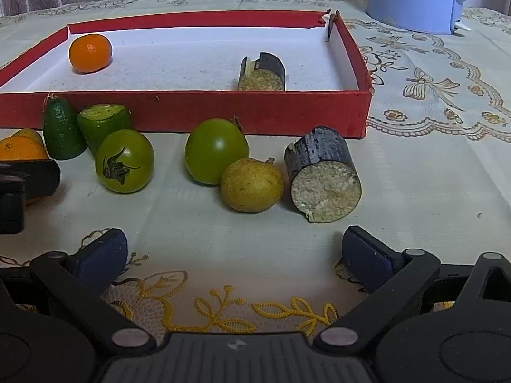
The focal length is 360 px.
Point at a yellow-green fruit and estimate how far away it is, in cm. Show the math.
Location: (252, 185)
Edge pixels: (219, 185), (284, 185)
Apparent span = 284 - 219 = 65 px
Real span ~ 3.2 cm
Distance from the camera = focal length * real span / apparent span = 360 * 3.2 / 65 = 17.7 cm
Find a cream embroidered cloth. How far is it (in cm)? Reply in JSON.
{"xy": [453, 136], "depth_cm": 22.7}
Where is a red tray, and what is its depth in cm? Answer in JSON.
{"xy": [163, 112], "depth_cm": 22.8}
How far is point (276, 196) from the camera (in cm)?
17.0
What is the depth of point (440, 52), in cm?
37.3
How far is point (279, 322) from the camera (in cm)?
12.5
